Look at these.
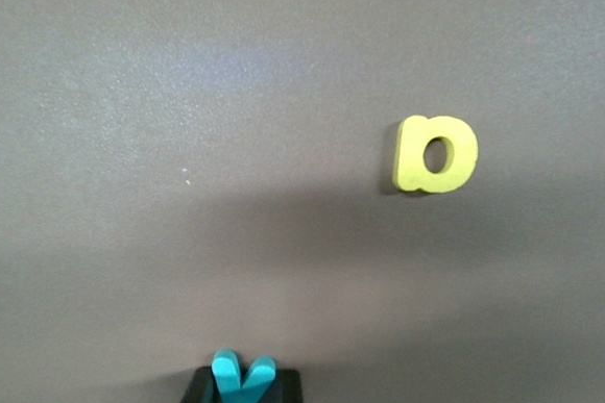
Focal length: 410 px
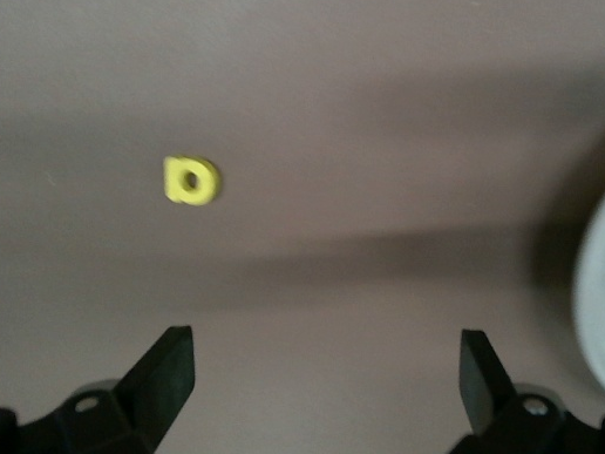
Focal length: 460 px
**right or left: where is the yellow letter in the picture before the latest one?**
right

